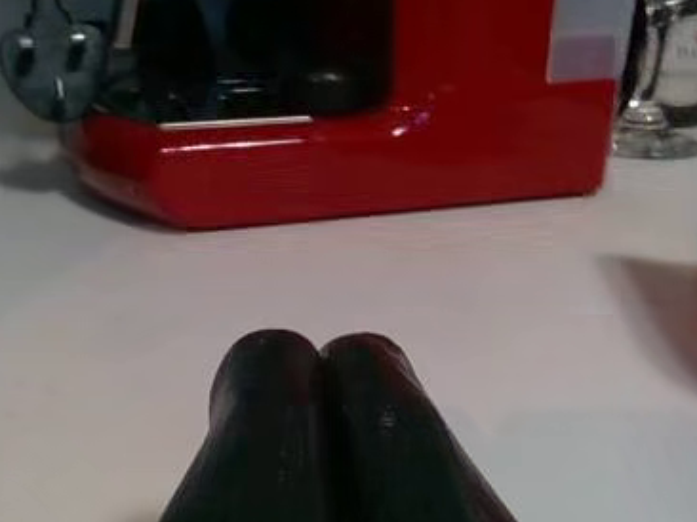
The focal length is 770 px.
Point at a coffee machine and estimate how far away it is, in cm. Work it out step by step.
Position in the image: (414, 56)
Edges: (23, 27), (625, 27)
Apparent size = 625 - 23 = 602 px
True size ≈ 25.8 cm
Depth = focal length · true size / apparent size = 770 · 25.8 / 602 = 33.0 cm
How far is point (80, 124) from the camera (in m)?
0.347
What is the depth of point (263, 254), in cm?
29.8
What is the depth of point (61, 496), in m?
0.172
